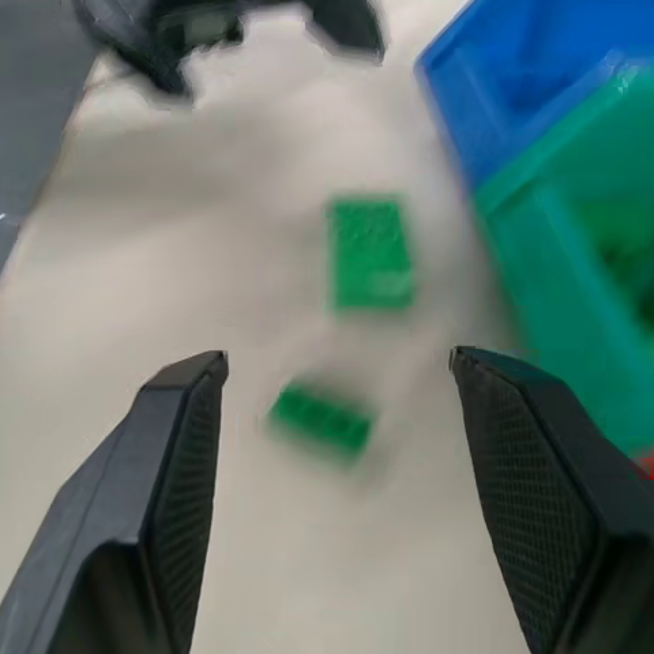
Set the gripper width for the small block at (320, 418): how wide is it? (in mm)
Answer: About 15 mm
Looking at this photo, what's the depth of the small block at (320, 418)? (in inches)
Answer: About 6.9 in
